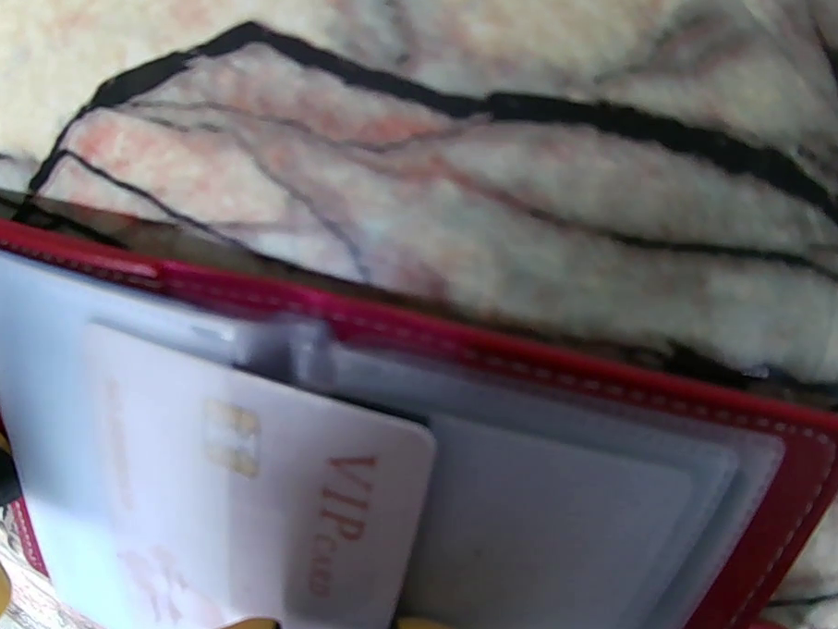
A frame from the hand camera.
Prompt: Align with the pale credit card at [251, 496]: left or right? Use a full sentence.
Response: The lateral correction needed for the pale credit card at [251, 496] is to the left.

